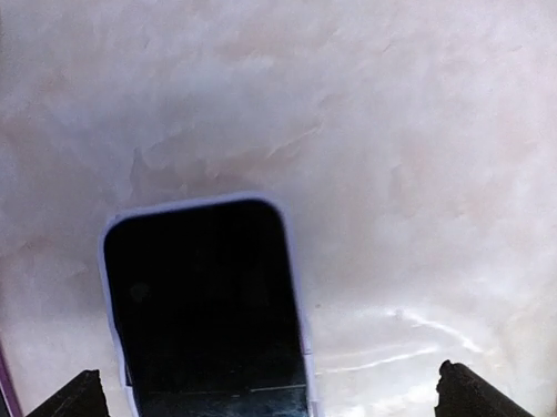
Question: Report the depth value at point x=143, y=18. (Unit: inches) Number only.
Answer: 6.2

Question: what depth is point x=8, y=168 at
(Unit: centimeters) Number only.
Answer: 14.6

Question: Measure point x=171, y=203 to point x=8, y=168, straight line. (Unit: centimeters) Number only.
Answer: 8.3

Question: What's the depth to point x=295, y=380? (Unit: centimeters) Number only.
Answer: 14.5

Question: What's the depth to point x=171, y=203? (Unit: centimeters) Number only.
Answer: 14.3

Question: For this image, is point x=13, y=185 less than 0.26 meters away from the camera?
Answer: yes

